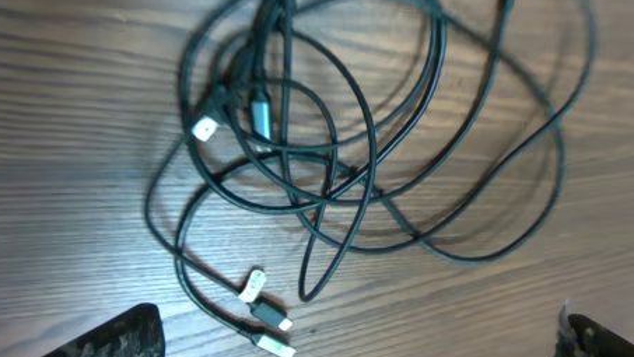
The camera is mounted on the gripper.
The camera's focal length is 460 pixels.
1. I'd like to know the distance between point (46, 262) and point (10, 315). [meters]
0.037
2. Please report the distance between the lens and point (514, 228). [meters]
0.332
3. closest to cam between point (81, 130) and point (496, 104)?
point (81, 130)
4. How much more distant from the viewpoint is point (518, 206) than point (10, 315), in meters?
0.069
